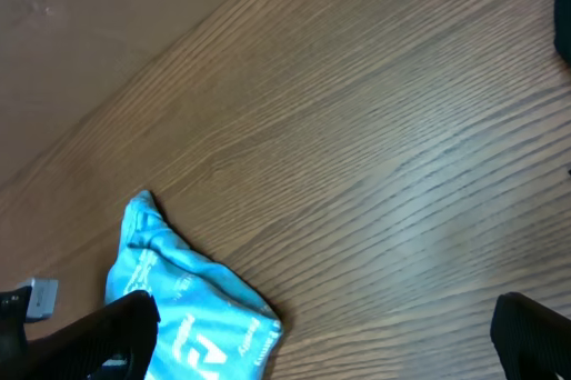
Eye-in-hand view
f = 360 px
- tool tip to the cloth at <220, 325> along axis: 19.6 centimeters.
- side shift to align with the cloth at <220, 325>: Left by 10.7 centimeters.
